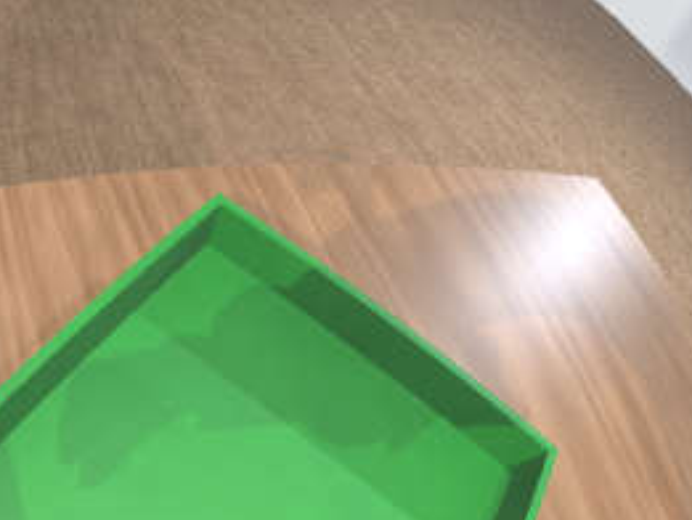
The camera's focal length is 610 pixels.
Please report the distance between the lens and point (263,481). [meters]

It's 0.225 meters away.

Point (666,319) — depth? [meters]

The depth is 0.453 meters.

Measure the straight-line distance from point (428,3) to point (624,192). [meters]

Roughly 1.130 meters in a straight line.

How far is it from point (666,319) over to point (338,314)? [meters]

They're about 0.316 meters apart.

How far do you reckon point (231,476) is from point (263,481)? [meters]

roughly 0.013 meters

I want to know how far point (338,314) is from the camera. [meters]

It's about 0.280 meters away.

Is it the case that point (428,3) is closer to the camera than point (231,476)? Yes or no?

no

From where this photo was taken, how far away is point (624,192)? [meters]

That's 2.172 meters.

